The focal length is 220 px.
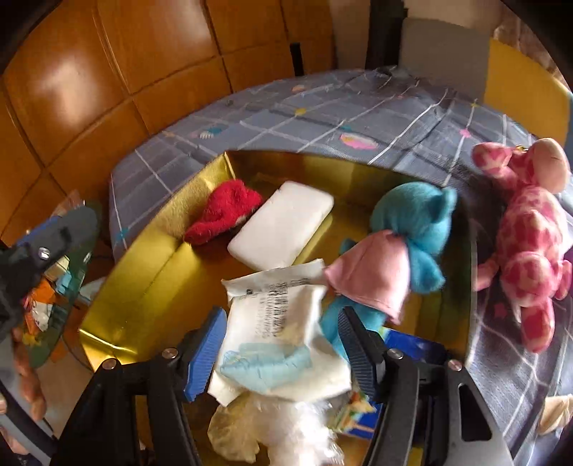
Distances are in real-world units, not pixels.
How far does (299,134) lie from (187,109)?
59.2 cm

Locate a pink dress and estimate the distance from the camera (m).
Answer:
(402, 248), 0.130 m

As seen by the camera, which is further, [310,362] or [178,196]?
[178,196]

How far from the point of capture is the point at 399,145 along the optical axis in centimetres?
27.2

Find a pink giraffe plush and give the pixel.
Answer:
(530,244)

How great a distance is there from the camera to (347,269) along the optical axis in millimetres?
152

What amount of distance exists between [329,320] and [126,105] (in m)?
0.829

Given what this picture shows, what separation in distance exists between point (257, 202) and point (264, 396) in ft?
0.563

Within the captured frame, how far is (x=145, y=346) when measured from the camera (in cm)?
16.7

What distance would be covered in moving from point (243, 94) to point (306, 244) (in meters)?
0.641

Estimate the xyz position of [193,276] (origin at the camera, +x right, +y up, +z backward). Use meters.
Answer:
(-0.087, -0.026, -0.205)

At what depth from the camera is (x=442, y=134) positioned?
285 mm

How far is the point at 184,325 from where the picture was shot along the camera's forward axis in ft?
0.575

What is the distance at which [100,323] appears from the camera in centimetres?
15.0

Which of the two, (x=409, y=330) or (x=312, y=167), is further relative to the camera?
(x=312, y=167)

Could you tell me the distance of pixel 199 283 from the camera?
0.199m

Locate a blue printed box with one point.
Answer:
(407, 349)

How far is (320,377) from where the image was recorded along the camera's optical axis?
100 millimetres

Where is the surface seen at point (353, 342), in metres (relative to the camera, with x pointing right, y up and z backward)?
(0.032, -0.042, -0.089)

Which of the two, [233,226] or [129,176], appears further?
[129,176]
